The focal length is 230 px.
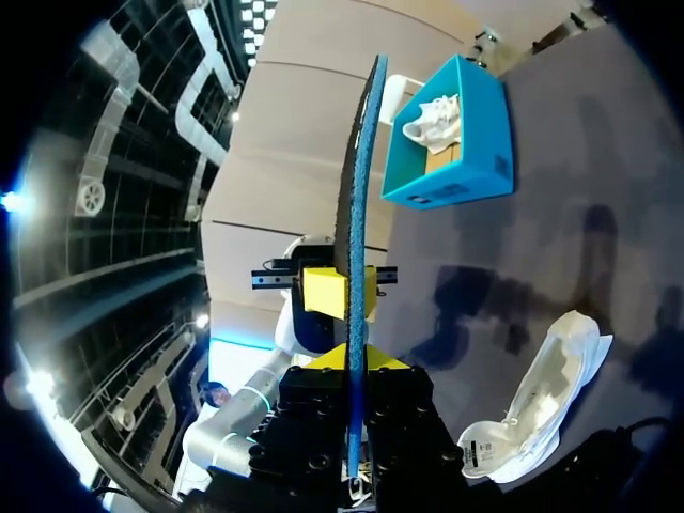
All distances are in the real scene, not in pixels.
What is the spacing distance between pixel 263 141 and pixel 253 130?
0.134 m

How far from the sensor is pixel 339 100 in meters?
1.472

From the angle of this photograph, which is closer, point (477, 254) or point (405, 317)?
point (477, 254)

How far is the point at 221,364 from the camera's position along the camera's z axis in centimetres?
163.4

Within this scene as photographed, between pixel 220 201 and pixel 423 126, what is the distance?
1.496m

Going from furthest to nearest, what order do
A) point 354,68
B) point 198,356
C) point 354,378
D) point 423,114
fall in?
point 198,356
point 354,68
point 423,114
point 354,378

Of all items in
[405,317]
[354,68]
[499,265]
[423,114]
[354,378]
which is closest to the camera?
[354,378]

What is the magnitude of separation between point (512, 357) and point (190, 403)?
254.48 inches

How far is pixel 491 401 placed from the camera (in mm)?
300

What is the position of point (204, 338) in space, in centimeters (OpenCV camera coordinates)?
(-398.6, 197.3, 466.2)

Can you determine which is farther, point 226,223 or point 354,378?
point 226,223

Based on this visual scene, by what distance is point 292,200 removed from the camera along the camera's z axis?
157.3 centimetres

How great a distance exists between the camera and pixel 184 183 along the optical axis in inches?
146.43

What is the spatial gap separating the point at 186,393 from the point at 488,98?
662.2 cm

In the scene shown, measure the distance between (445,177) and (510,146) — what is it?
16.5 centimetres

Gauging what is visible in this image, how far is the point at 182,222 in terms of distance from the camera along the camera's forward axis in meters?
4.022

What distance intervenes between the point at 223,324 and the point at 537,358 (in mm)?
2181

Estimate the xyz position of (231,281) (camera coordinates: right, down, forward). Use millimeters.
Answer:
(-1055, 158, 1676)

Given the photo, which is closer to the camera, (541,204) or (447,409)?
(541,204)

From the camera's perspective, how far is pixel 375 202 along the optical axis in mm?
1743

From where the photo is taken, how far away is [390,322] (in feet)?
2.573

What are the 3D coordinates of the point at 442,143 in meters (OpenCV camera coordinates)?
(0.239, -0.332, 0.533)

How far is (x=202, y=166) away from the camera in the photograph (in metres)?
3.970
